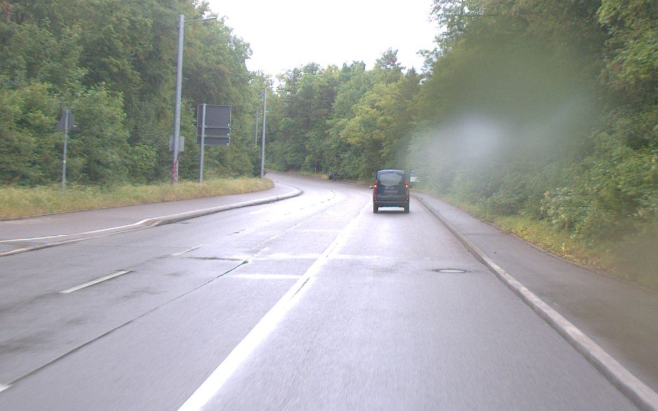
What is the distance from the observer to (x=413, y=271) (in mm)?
15546

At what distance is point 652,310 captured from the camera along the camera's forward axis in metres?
10.0

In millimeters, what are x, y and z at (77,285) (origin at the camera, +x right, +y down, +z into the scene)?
(-3593, 1094, 13358)

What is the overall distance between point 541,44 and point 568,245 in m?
12.5

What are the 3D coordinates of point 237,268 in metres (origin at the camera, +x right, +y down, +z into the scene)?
(-1.59, 1.06, 16.09)

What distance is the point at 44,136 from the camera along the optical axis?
1289 inches

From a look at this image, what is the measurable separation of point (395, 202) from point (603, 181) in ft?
67.3

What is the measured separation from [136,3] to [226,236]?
1037 inches

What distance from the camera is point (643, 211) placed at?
14.3m

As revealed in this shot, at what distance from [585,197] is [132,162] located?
27.9 metres

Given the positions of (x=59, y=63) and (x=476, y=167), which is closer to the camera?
(x=59, y=63)

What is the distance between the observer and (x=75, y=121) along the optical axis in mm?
30661

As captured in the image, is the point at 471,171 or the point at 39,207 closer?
the point at 39,207

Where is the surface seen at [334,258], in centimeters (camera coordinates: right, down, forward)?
(12, 102, 1820)

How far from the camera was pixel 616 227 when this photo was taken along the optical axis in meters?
17.1

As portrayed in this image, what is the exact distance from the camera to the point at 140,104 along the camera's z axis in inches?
1826

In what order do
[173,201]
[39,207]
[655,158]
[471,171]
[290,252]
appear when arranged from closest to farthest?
1. [655,158]
2. [290,252]
3. [39,207]
4. [173,201]
5. [471,171]

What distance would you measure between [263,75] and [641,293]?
6894 cm

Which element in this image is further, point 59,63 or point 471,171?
point 471,171

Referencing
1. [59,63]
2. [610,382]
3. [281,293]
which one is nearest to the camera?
[610,382]

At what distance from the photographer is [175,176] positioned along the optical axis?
46255 millimetres

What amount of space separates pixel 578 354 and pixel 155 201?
109 ft

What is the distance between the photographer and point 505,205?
3268 cm
